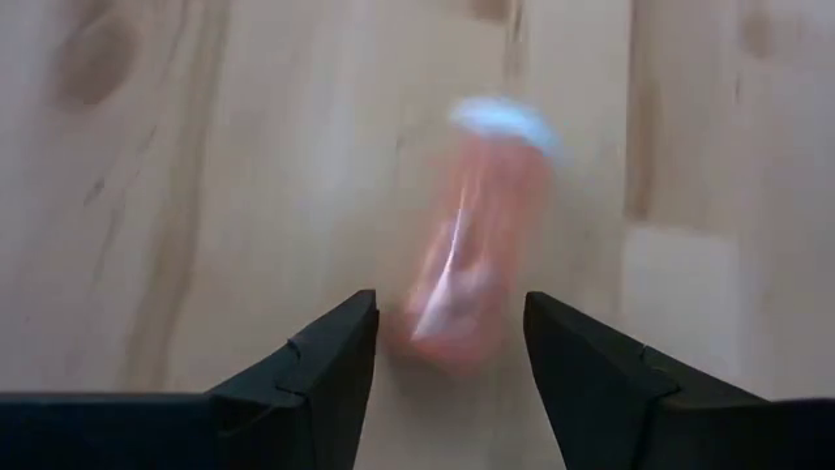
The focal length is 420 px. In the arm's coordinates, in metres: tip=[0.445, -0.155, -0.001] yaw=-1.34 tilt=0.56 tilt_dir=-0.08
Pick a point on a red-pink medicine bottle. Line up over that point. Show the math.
Red-pink medicine bottle: at (465, 248)
Going straight down, the gripper lands at: (450, 312)
Offset right in the picture ~ 0.004 m
Offset up in the picture ~ 0.018 m
Picture right, in the arm's axes = (cos(yaw), sin(yaw)) = (cos(-1.34), sin(-1.34)) = (0.229, -0.973)
Picture up, in the arm's axes = (-sin(yaw), cos(yaw)) = (0.973, 0.229)
Move = offset right * picture right + offset up * picture up = 0.004 * (0.229, -0.973) + 0.018 * (0.973, 0.229) = (0.018, 0.000) m
Target = tip + move = (0.445, -0.155) + (0.018, 0.000) = (0.463, -0.155) m
Length of the move = sqrt(0.018**2 + 0.000**2) = 0.018 m
Already lined up (within 0.02 m)? 0.018 < 0.02, so yes
